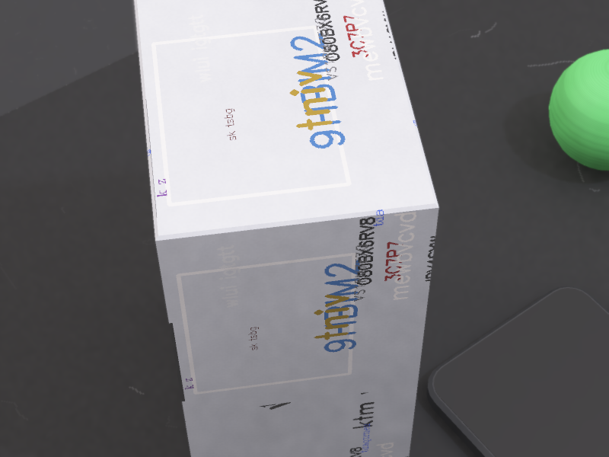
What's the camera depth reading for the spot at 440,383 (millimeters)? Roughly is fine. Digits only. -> 428
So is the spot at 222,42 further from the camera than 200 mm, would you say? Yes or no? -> yes
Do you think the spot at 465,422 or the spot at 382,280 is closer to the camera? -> spot at 382,280
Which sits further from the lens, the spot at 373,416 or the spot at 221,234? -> spot at 373,416
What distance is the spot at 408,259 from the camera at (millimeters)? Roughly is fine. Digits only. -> 313
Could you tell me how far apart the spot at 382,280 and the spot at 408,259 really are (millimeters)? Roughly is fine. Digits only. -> 10
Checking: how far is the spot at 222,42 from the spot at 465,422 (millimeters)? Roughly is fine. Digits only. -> 161
